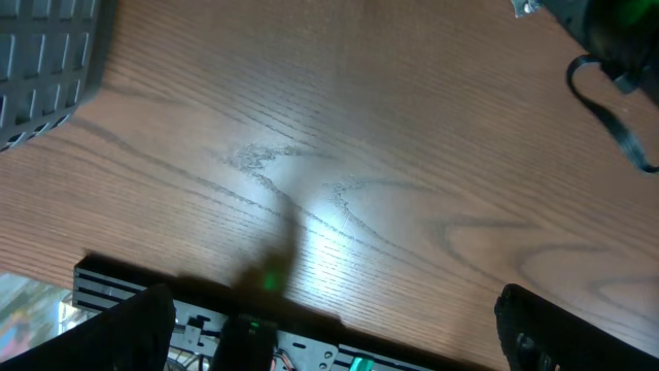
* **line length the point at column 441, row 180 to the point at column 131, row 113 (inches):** 12.0
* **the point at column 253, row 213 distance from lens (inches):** 13.8
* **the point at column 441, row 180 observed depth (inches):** 13.0
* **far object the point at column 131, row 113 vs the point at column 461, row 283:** point at column 461, row 283
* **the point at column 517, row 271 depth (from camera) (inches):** 14.6
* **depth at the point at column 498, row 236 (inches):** 13.9
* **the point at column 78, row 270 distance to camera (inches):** 14.3
